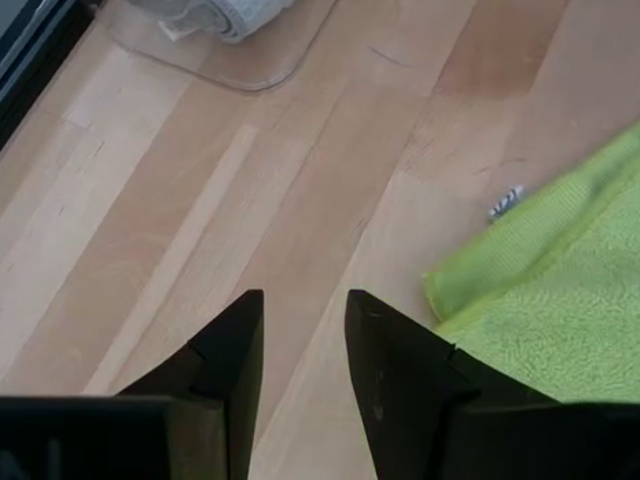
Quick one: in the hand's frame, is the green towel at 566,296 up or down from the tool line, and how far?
0.040 metres down
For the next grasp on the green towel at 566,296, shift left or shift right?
right
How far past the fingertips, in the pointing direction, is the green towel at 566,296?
0.088 metres
